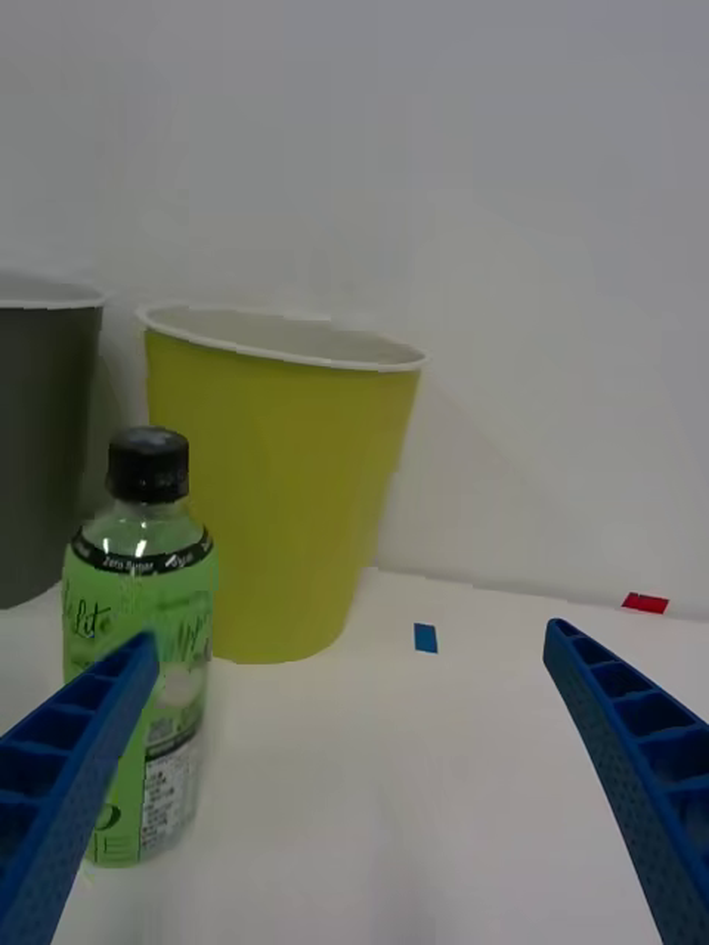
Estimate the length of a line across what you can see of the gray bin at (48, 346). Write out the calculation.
Physical size: about 24.6 cm
Opposite edges: (52, 281), (52, 583)
Apparent size = 583 - 281 = 302 px
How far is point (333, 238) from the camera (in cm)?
46.7
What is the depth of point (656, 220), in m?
0.461
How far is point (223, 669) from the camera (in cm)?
41.1
